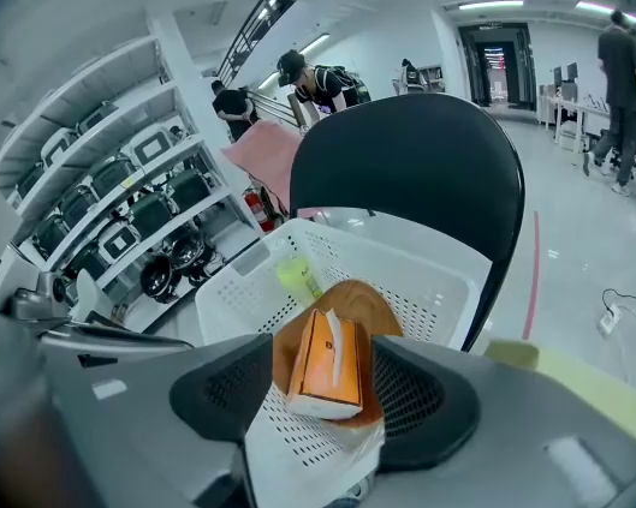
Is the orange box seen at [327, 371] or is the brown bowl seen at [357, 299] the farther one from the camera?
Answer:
My answer is the brown bowl.
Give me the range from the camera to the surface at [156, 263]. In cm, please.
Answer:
Estimated at 123 cm.
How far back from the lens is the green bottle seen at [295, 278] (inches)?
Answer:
Close to 12 in.
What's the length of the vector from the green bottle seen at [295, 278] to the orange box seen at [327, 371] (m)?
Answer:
Just about 0.16 m.
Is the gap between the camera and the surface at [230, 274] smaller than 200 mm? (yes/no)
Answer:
no
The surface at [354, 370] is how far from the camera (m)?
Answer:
0.23 m.
